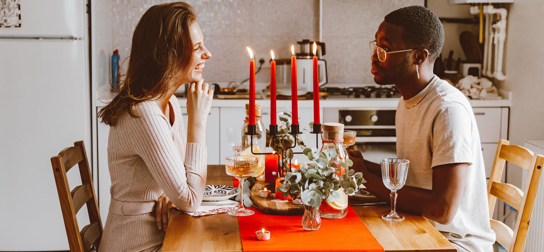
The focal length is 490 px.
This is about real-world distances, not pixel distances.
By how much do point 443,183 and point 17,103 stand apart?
230cm

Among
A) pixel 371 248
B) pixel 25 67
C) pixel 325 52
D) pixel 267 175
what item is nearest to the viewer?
pixel 371 248

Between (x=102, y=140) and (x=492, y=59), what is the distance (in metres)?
2.54

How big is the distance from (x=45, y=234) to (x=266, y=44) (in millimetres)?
1877

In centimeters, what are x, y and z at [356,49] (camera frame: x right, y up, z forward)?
(62, 55, 354)

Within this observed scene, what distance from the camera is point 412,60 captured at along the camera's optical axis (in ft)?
4.99

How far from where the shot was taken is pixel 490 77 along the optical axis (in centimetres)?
328

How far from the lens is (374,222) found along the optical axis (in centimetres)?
129

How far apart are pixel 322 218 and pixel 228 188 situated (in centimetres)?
40

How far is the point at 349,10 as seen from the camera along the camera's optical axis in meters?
3.49

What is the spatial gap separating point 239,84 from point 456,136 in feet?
7.59

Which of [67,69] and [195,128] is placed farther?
[67,69]

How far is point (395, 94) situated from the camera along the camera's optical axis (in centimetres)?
312

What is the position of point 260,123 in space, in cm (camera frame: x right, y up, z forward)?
(-4, 1, 164)

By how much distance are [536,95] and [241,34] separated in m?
1.93

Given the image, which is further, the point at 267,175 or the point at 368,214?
the point at 267,175

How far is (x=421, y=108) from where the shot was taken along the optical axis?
1.52 meters

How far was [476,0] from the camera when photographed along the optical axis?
2986 mm

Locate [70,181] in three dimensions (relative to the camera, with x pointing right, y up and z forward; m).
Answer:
(-1.14, -0.31, 2.74)

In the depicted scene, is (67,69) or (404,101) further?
(67,69)

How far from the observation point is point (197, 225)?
1260mm

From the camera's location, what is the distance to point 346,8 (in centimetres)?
349

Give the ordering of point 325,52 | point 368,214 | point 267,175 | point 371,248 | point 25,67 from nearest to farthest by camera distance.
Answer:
point 371,248 → point 368,214 → point 267,175 → point 25,67 → point 325,52
